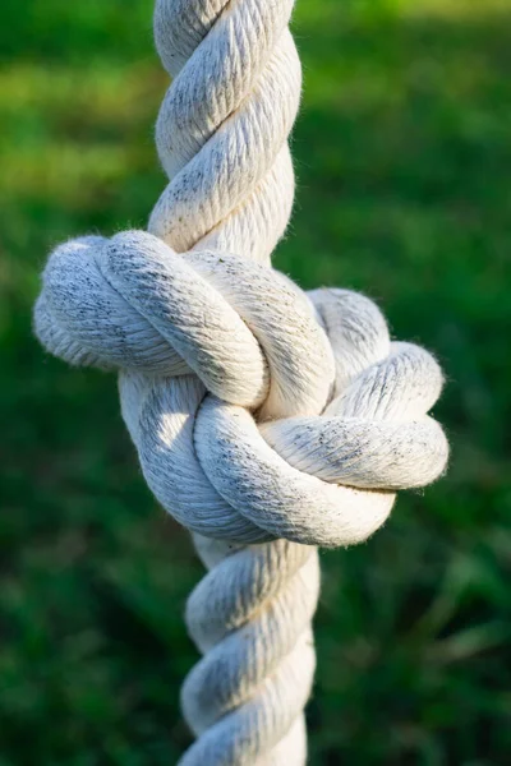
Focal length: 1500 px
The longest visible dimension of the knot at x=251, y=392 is 12.0 centimetres.
